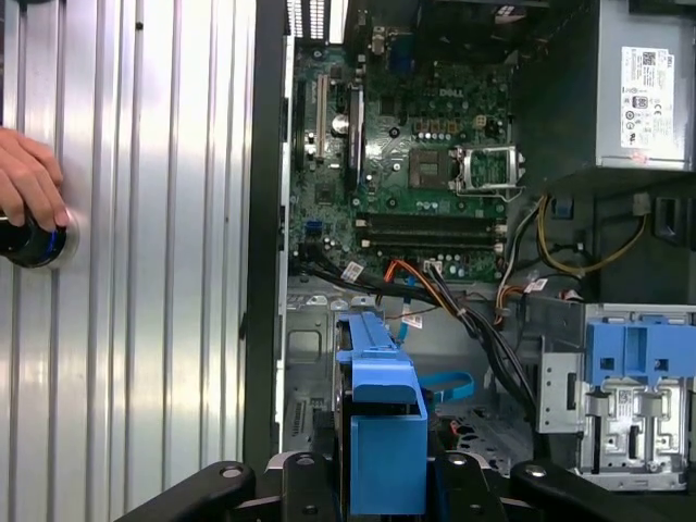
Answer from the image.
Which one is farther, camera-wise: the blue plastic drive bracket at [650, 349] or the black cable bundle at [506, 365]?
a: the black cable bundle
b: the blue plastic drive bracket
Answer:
a: the black cable bundle
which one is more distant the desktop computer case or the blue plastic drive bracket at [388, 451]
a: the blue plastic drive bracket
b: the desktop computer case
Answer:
b: the desktop computer case
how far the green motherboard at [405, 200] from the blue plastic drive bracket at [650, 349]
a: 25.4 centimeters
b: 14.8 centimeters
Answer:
a: 25.4 centimeters
